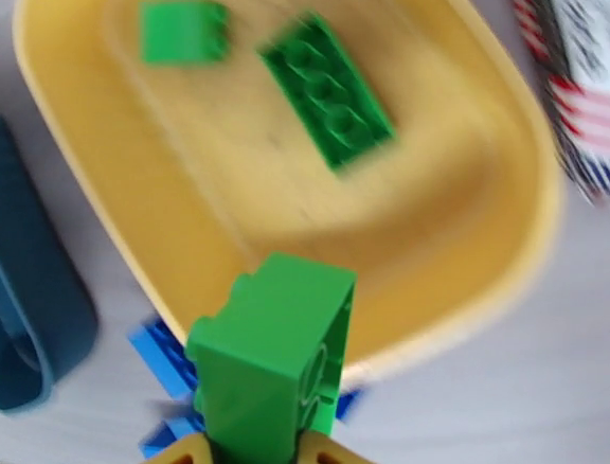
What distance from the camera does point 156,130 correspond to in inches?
8.63

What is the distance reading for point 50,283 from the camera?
0.253 meters

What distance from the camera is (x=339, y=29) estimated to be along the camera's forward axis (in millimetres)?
182

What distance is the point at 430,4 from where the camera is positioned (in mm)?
147

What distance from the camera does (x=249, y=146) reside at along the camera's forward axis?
21.3 cm

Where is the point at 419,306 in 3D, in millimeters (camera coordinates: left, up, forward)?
(-44, -28, 164)

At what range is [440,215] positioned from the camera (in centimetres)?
18.9

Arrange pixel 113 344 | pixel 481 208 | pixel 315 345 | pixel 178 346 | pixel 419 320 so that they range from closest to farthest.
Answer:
pixel 315 345, pixel 419 320, pixel 481 208, pixel 178 346, pixel 113 344

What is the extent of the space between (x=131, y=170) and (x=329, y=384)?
14.9 centimetres

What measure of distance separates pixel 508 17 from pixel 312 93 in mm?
96

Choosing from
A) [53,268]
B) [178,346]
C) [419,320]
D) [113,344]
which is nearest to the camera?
[419,320]

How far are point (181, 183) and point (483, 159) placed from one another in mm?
143

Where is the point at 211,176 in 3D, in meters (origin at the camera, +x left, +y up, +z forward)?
(0.047, 0.028, 0.222)

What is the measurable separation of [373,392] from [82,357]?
19.6 cm

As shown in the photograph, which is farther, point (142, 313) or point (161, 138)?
point (142, 313)

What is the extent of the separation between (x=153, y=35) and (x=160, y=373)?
18.1 centimetres

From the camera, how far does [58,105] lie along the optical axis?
17.6cm

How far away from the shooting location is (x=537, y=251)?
124 millimetres

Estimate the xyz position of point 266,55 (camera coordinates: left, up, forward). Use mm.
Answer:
(15, 73, 174)

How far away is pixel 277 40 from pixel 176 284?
11.1cm

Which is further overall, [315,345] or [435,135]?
[435,135]

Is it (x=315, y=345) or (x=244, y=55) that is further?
(x=244, y=55)

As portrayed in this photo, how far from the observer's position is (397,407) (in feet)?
0.748
